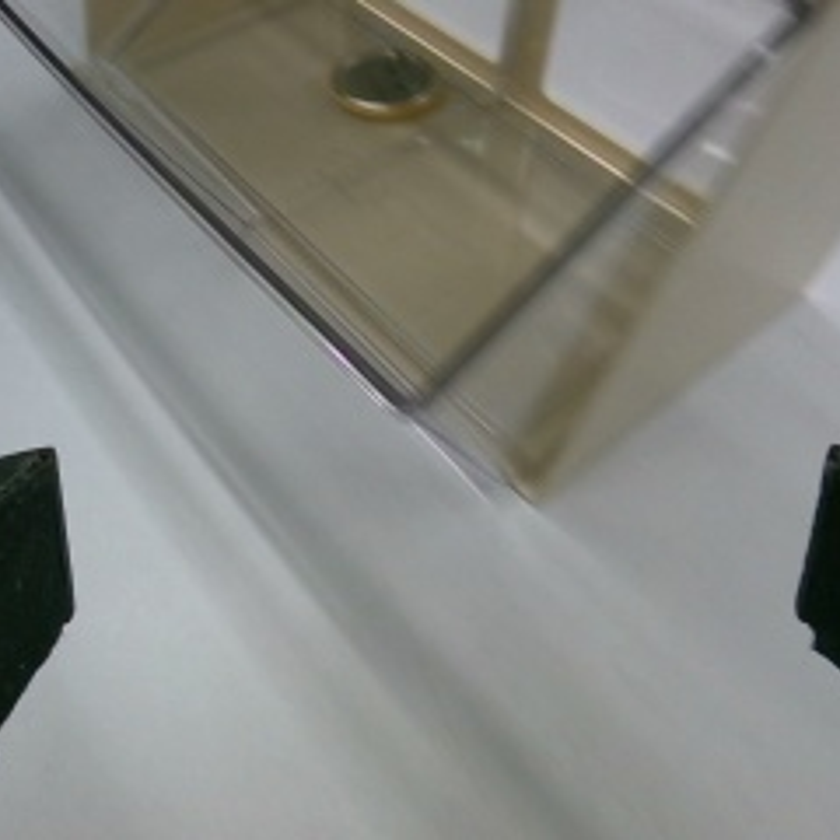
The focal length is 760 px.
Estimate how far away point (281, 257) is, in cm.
25.8
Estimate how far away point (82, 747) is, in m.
0.172
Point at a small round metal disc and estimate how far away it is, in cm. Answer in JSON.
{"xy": [386, 89], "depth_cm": 30.5}
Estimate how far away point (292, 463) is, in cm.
21.3
